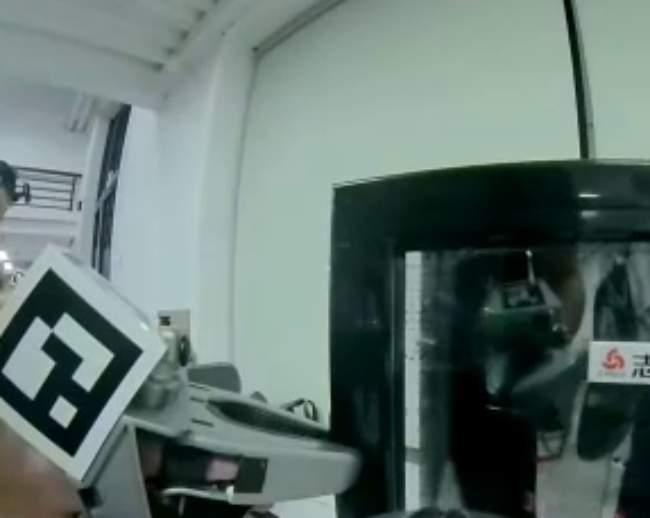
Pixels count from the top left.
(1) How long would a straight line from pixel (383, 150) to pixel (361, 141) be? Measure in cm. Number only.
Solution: 14
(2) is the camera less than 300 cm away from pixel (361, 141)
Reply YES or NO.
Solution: YES
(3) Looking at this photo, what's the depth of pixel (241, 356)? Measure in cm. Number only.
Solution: 195
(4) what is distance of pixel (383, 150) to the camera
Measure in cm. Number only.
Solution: 129
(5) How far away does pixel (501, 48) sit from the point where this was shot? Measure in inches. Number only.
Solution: 39
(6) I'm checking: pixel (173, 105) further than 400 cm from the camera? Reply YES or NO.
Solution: NO
